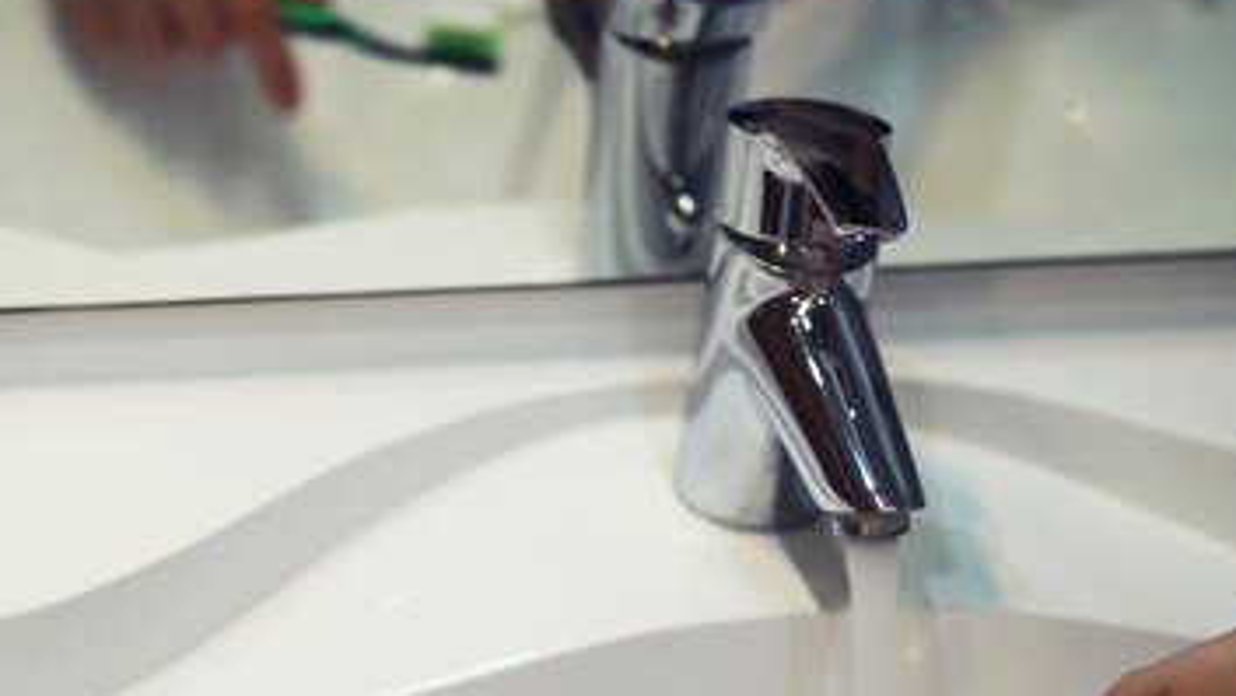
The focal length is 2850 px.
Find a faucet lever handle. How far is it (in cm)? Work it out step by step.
Pixel: (810, 176)
Edges: (726, 152), (905, 201)
Span in pixels = √((905 − 726)² + (201 − 152)²) = 186 px
Actual span ≈ 5.9 cm
Distance from the camera = focal length × actual span ÷ span in pixels = 2850 × 5.9 ÷ 186 = 90.4 cm
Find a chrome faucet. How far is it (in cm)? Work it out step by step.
Pixel: (796, 330)
Edges: (793, 526), (803, 103)
Span in pixels = √((803 − 793)² + (526 − 103)²) = 423 px
Actual span ≈ 13.9 cm
Distance from the camera = focal length × actual span ÷ span in pixels = 2850 × 13.9 ÷ 423 = 93.7 cm
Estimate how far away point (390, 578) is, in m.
1.00
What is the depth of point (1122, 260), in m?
1.08
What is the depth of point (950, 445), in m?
1.06
